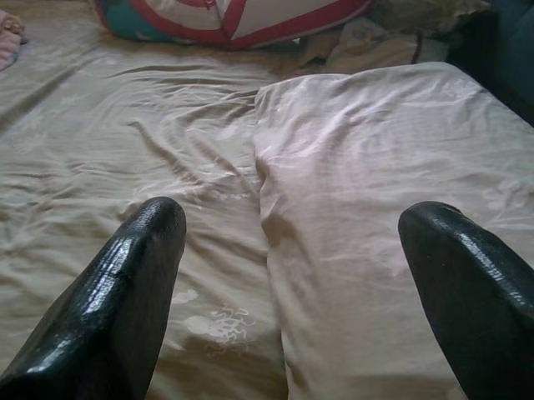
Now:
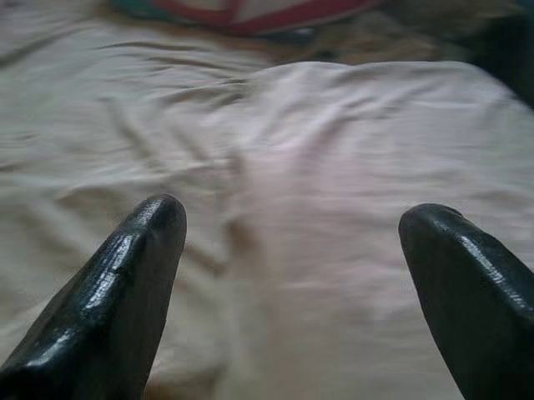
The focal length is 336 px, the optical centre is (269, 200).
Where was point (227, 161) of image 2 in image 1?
[250, 168]
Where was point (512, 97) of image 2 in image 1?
[485, 91]
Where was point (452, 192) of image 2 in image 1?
[441, 178]
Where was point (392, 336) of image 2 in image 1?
[406, 286]
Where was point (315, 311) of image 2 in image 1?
[349, 275]
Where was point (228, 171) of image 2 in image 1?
[252, 177]
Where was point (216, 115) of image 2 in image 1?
[231, 128]
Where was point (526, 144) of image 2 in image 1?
[498, 132]
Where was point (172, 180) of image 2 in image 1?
[207, 190]
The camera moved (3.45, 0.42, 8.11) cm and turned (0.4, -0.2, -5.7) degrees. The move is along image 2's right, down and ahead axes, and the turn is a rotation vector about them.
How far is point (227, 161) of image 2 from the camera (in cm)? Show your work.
Same point in image 1: (250, 168)
Lens distortion: small
Without the rotation = (250, 168) rotated by (-0.4, 0.2, 5.7) degrees = (254, 169)
Parallax in x = 254 - 227 = 27 px
Pixels from centre = 254 - 269 = -15 px
Depth = (focal length * move right - pixels from centre * move ahead) / parallax = (336 * 3.45 - (-15) * 8.11) / 27 = (1159.2 - (-121.65)) / 27 = 1280.85 / 27 = 47.4 cm
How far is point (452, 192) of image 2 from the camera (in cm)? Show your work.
Same point in image 1: (441, 178)
Lens distortion: small
Without the rotation = (441, 178) rotated by (-0.4, 0.2, 5.7) degrees = (444, 198)
Parallax in x = 444 - 452 = -8 px, too small to triangulate
Depth: about 29.3 cm
